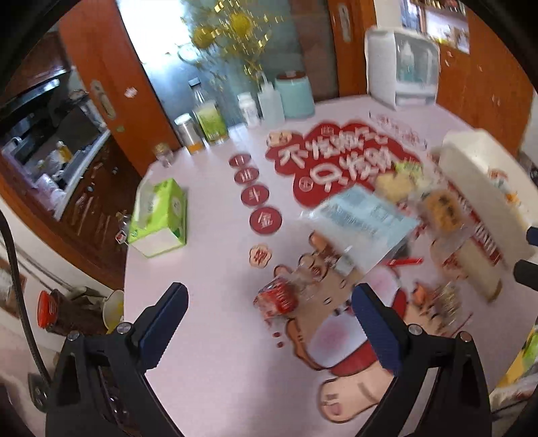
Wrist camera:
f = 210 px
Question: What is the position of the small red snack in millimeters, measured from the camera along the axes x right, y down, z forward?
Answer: (9, 85, 235)

